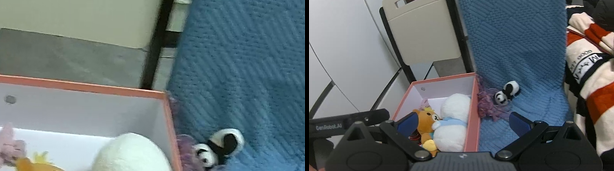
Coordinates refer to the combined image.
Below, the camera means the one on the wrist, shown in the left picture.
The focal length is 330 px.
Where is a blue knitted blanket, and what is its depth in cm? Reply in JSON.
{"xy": [280, 42], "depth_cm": 54.8}
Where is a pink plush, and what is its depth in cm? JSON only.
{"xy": [2, 150], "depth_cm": 50.8}
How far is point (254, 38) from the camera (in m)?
0.542
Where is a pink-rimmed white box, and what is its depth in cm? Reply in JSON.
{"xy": [81, 89], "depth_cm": 54.4}
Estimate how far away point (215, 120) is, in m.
0.625
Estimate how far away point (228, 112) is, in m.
0.617
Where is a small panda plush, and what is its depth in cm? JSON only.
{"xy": [216, 150], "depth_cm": 60.4}
